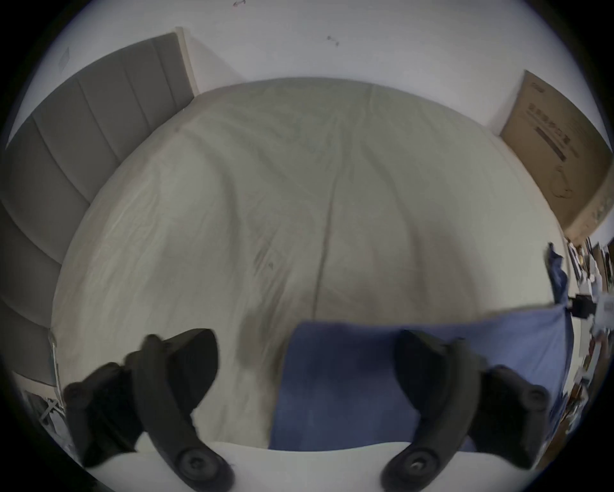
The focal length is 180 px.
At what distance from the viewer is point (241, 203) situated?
0.541ft

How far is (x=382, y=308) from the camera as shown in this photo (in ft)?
0.38

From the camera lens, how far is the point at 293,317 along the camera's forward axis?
115mm

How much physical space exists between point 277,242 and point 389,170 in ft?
0.51

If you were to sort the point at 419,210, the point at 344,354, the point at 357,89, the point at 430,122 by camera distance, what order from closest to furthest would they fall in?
the point at 344,354 < the point at 419,210 < the point at 430,122 < the point at 357,89

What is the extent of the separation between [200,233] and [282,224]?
0.257 ft

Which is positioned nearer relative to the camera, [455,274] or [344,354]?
[344,354]

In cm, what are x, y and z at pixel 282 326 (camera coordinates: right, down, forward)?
(-1.6, 5.3, 11.2)

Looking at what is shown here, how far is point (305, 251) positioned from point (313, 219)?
3.2cm

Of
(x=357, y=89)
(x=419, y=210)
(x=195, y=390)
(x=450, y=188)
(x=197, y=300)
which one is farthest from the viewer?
(x=357, y=89)

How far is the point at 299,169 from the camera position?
18.8cm

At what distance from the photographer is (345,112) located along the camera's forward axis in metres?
0.28

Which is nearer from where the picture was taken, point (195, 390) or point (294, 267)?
point (195, 390)

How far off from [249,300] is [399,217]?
14.8 cm

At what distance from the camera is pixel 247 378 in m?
0.09

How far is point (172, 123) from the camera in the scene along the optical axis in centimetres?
33.4

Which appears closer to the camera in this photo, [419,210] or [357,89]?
[419,210]

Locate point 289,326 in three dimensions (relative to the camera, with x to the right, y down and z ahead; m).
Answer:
(-0.012, 0.053, 0.112)

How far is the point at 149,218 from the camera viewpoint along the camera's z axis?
16.2 centimetres

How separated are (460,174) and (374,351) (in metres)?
0.28

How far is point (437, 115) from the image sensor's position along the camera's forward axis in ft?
1.12

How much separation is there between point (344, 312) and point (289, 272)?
4.8cm

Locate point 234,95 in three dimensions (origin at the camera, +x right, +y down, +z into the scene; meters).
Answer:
(-0.214, -0.441, 0.383)
